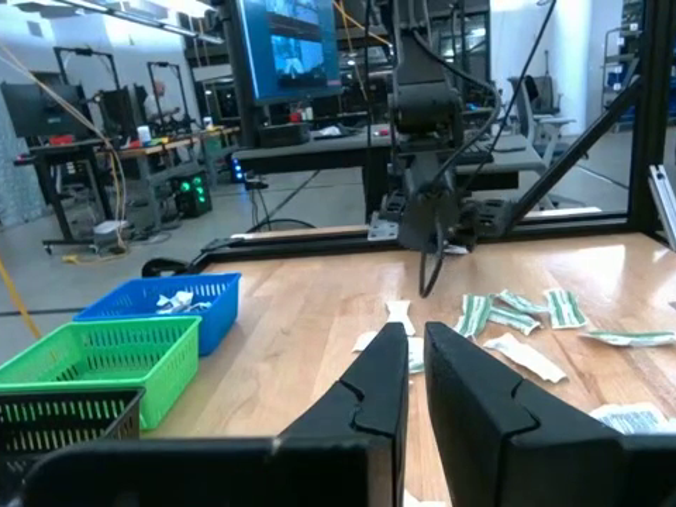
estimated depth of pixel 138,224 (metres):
3.8
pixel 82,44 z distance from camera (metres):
4.1
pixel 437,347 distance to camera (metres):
0.1
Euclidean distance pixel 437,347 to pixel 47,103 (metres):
4.4
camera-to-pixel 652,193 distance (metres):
0.7
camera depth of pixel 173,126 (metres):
4.1
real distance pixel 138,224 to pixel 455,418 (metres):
4.0
